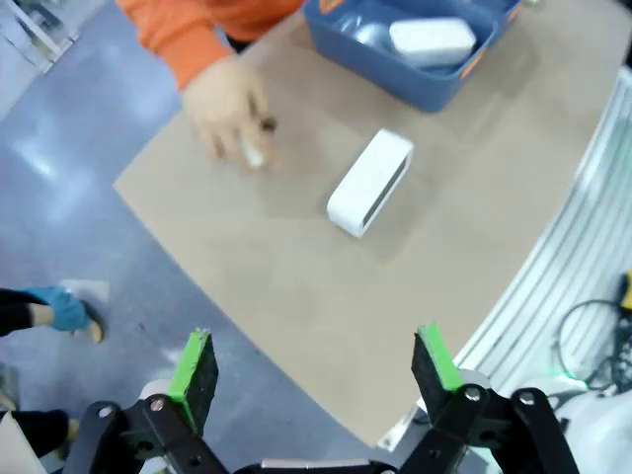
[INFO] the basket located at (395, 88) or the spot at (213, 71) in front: the spot at (213, 71)
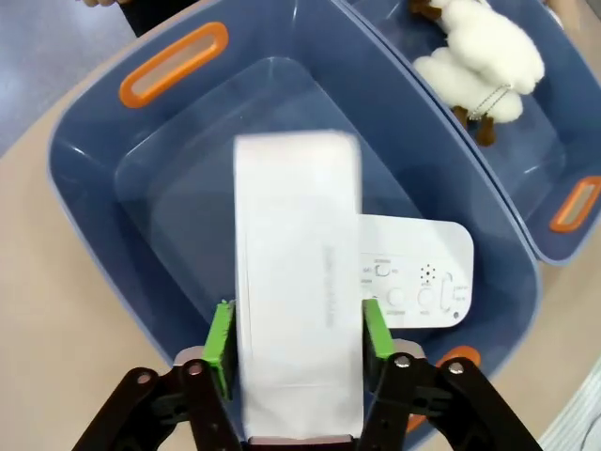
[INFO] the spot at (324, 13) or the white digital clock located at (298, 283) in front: the white digital clock located at (298, 283)
